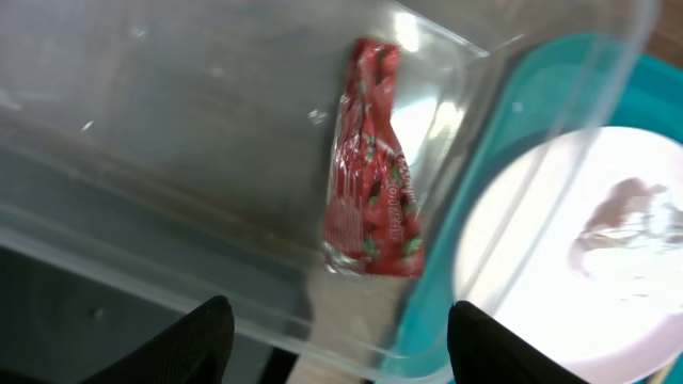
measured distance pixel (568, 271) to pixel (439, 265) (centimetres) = 9.6
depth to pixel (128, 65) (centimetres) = 21.3
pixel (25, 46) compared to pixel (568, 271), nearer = pixel (25, 46)
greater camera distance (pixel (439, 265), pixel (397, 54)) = pixel (439, 265)
